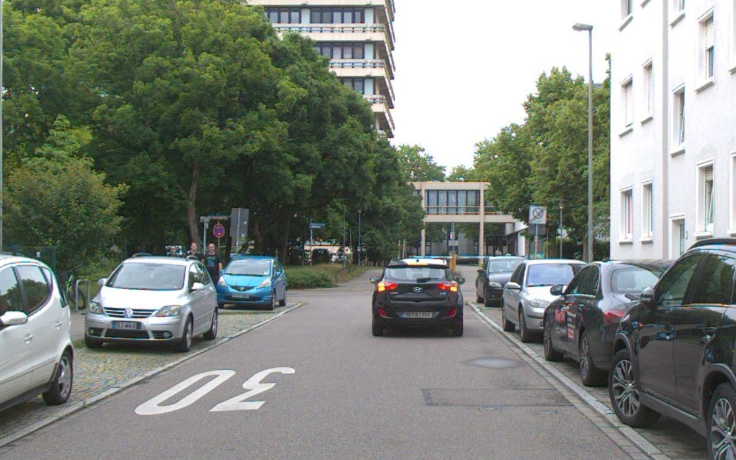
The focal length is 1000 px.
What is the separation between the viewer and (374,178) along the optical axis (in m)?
57.4

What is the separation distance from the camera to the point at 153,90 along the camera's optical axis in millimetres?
45027

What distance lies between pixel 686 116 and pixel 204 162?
3030cm

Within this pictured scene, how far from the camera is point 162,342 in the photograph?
676 inches

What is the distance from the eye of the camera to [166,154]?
2082 inches

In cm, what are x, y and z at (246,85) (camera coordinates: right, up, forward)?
(-621, 708, 5231)

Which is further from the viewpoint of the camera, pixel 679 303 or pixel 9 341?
pixel 9 341

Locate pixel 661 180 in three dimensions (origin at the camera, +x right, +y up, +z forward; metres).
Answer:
(7.49, 1.19, 25.25)

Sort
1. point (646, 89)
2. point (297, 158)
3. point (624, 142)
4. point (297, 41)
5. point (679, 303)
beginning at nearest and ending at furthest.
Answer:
1. point (679, 303)
2. point (646, 89)
3. point (624, 142)
4. point (297, 158)
5. point (297, 41)

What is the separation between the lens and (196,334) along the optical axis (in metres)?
18.4

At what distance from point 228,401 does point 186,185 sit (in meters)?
45.0

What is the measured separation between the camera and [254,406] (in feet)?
34.6

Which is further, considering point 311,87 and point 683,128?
point 311,87

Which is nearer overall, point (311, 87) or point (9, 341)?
point (9, 341)

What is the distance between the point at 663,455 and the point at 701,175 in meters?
15.4

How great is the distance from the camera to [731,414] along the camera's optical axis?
21.4ft

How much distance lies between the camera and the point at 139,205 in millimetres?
53255

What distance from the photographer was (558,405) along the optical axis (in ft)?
33.4

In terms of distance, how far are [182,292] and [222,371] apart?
394 centimetres

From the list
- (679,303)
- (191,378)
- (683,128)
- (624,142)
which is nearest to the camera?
(679,303)

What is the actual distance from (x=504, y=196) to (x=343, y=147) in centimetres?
2475

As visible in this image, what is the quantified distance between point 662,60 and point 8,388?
1974 cm

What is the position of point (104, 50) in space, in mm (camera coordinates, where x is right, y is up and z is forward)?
(-11930, 7723, 46563)
